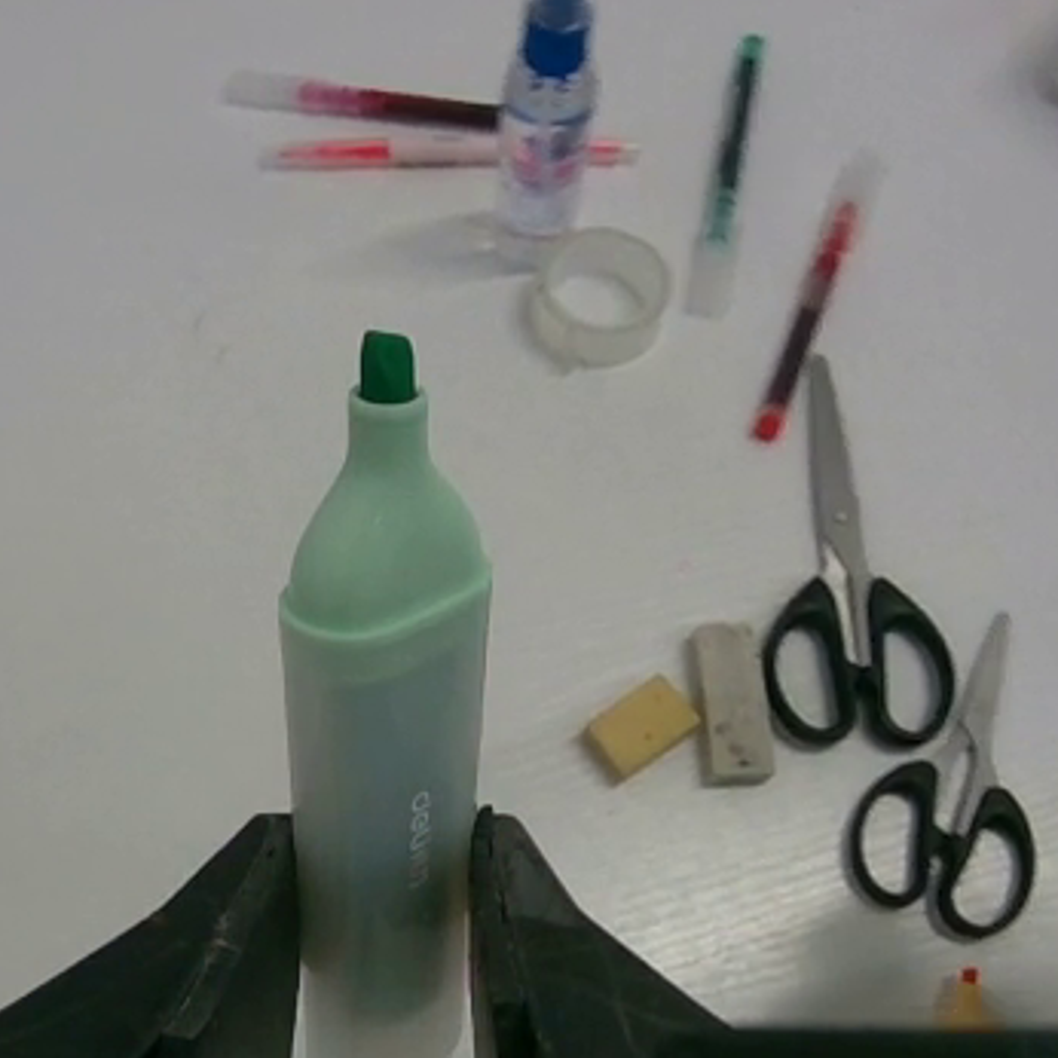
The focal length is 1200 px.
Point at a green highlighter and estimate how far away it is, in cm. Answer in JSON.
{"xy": [389, 591], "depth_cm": 11.3}
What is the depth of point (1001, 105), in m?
0.493
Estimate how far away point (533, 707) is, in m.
0.402
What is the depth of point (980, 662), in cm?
40.6
